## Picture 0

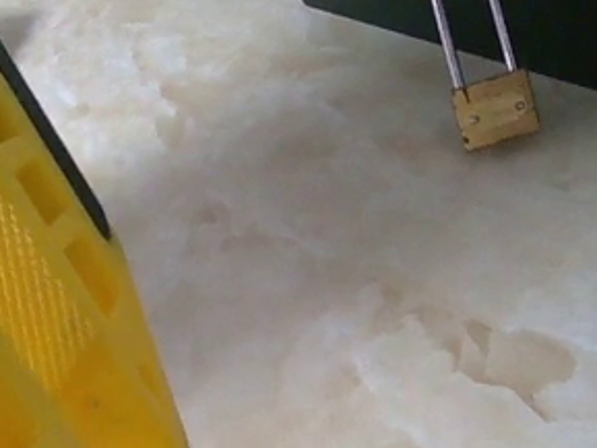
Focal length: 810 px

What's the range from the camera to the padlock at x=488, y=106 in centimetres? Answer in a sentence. From the viewpoint of this photo, the padlock at x=488, y=106 is 32.7 centimeters away.
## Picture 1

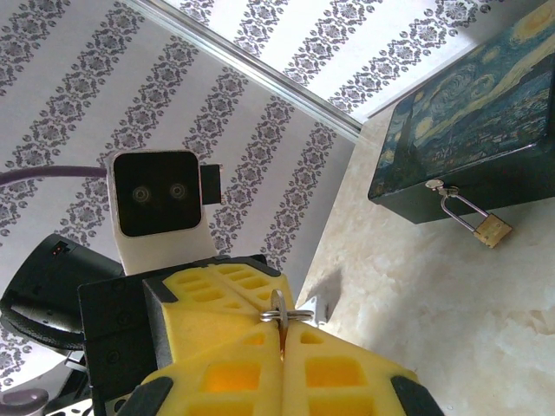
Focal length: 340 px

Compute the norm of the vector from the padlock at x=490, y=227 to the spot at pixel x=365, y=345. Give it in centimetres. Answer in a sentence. Measured in 3D, the distance from the padlock at x=490, y=227 to the spot at pixel x=365, y=345 is 23.7 centimeters.
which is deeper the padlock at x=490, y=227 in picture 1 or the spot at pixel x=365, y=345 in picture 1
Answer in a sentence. Between the padlock at x=490, y=227 in picture 1 and the spot at pixel x=365, y=345 in picture 1, the greater distance from the camera belongs to the spot at pixel x=365, y=345 in picture 1.
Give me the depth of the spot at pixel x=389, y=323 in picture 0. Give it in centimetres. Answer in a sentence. Looking through the camera, the spot at pixel x=389, y=323 in picture 0 is about 30.0 centimeters away.
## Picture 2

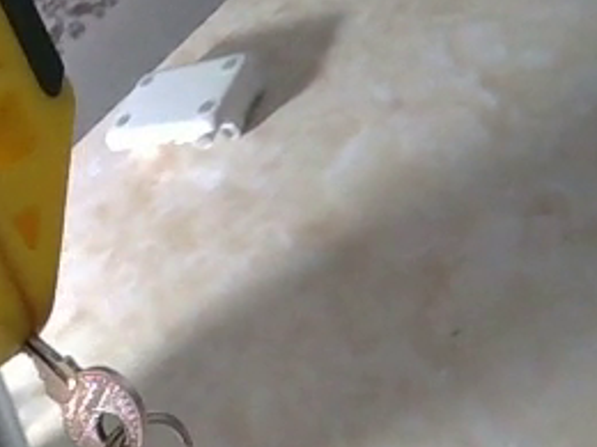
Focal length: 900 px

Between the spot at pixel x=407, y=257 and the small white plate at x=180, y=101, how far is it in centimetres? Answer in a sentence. The 3D distance between the small white plate at x=180, y=101 and the spot at pixel x=407, y=257 comes to 21.9 centimeters.
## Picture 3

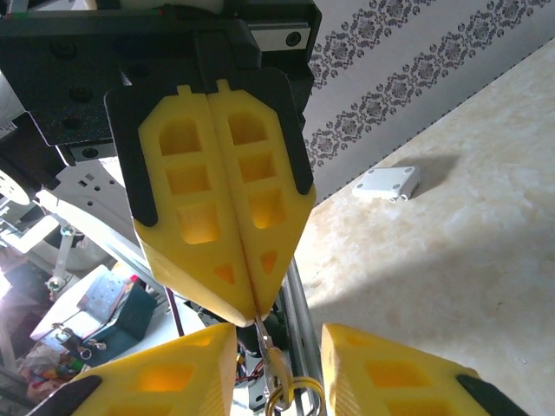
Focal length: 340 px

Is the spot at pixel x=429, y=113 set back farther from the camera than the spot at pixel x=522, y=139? Yes.
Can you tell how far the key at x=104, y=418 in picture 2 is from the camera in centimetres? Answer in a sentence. Relative to the camera, the key at x=104, y=418 in picture 2 sits at a depth of 12.3 centimeters.
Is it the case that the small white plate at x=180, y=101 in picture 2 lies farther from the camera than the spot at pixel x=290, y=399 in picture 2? Yes.
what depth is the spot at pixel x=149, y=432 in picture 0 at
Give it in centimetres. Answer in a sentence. The distance between the lens and the spot at pixel x=149, y=432 in picture 0 is 8.8 centimeters.
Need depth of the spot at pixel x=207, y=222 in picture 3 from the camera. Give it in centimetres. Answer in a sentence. The spot at pixel x=207, y=222 in picture 3 sits 9.1 centimeters from the camera.
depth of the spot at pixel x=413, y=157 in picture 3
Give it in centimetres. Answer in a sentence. The spot at pixel x=413, y=157 in picture 3 is at a depth of 60.7 centimeters.
